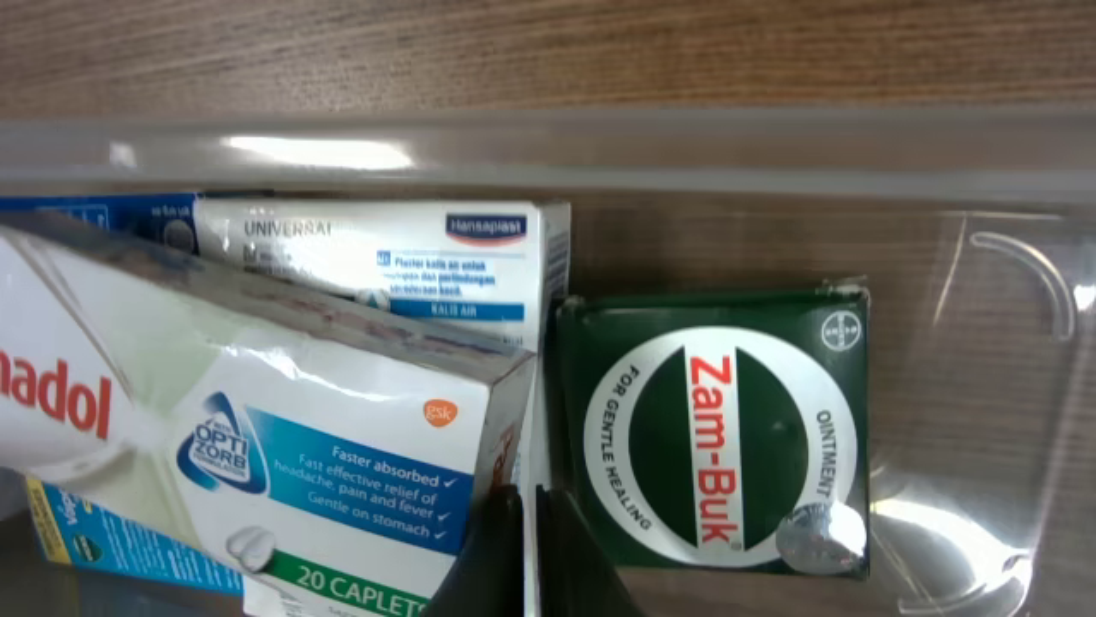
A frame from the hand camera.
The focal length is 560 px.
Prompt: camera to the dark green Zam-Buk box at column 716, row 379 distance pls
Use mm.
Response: Roughly 112 mm.

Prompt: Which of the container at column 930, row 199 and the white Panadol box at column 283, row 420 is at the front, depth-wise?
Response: The white Panadol box.

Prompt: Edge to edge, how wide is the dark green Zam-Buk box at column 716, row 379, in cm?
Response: Roughly 6.1 cm.

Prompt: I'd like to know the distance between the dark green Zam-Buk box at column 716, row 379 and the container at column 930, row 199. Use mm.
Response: Roughly 68 mm.

